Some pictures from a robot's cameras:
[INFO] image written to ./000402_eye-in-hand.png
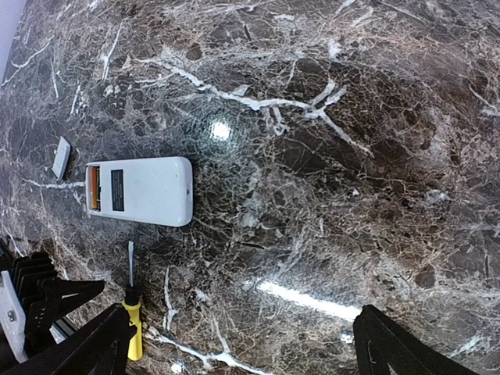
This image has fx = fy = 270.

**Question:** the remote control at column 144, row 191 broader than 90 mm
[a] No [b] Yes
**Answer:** [a]

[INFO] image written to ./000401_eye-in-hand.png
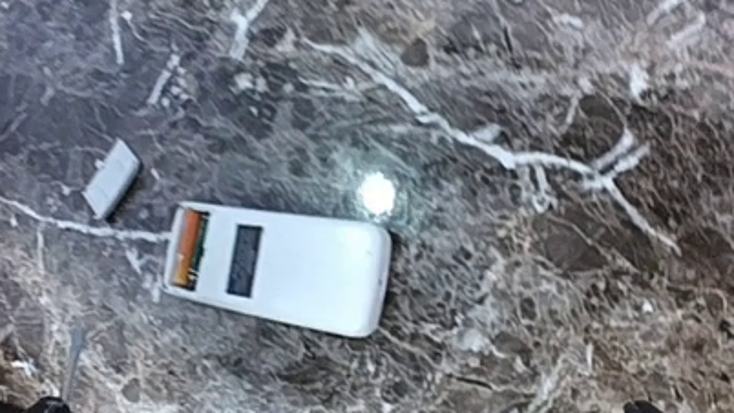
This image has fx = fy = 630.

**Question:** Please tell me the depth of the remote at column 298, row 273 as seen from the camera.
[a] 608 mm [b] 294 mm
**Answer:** [b]

